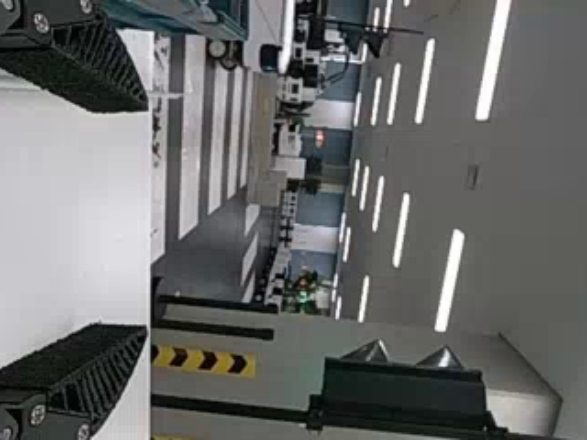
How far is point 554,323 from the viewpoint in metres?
2.574

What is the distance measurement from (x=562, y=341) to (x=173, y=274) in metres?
2.787

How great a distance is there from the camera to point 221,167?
453.0 centimetres

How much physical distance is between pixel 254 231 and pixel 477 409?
686.0 cm

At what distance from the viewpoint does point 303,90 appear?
367.76 inches

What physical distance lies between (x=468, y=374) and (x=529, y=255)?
1.587 meters

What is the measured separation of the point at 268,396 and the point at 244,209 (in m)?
4.518

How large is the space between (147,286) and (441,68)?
5.818 metres

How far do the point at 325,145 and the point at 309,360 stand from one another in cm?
926.6

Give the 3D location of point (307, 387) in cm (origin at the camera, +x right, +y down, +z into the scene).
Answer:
(8.4, 103.1, 244.0)

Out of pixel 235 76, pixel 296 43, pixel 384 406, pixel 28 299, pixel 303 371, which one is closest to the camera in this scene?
pixel 28 299

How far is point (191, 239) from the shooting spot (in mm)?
3670

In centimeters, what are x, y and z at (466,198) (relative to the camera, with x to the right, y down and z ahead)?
(182.3, -22.3, 418.4)

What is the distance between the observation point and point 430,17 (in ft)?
20.885

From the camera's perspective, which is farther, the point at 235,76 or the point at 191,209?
the point at 235,76

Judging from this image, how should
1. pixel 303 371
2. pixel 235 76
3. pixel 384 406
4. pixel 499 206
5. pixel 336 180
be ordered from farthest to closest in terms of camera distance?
pixel 336 180, pixel 235 76, pixel 499 206, pixel 303 371, pixel 384 406

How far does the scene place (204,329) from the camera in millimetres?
2453

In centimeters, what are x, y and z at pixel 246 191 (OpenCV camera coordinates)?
(-78.2, -47.6, 664.8)

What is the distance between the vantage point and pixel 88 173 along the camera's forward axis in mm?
470

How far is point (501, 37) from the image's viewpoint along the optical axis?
3.732m

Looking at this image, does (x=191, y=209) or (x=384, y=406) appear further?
(x=191, y=209)

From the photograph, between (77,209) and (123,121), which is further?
(123,121)

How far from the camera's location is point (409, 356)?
9.078 feet
